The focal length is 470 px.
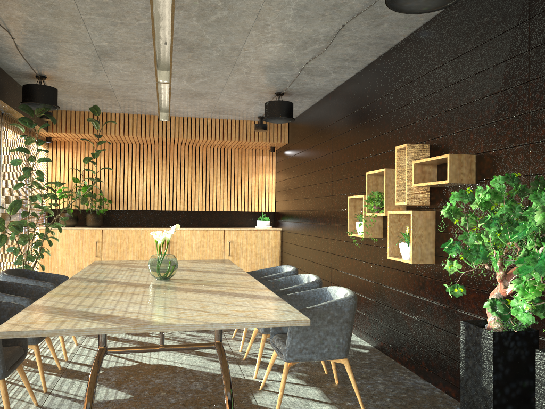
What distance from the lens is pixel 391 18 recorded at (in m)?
4.58

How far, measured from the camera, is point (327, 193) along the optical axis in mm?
7421

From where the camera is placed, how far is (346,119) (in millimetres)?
6659

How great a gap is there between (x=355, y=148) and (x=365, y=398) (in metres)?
3.32

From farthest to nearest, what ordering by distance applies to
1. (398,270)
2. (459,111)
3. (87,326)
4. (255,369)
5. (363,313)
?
(363,313), (398,270), (255,369), (459,111), (87,326)

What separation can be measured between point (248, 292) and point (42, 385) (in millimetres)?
2021

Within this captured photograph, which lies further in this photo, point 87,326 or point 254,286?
point 254,286

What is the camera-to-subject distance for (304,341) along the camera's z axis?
3726mm

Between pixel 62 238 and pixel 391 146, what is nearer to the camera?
pixel 391 146

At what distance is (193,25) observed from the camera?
15.8 feet

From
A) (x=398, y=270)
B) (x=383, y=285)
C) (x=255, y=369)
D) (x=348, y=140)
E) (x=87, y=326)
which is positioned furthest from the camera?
(x=348, y=140)

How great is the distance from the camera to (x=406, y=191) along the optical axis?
14.7 feet

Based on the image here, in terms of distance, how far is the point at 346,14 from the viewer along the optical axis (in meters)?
4.50

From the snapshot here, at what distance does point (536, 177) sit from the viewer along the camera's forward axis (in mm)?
2450

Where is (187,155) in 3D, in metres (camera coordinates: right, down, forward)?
(-1.88, -1.09, 10.48)

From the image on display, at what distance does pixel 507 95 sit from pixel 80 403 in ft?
13.7

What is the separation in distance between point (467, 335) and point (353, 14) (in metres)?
3.04

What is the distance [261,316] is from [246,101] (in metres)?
5.60

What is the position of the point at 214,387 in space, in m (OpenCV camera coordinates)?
(-0.53, 1.67, 4.31)

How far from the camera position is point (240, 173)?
10734 mm

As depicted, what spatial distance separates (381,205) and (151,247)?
596 centimetres

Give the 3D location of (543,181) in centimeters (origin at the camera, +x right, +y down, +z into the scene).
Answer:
(141, -12, 245)
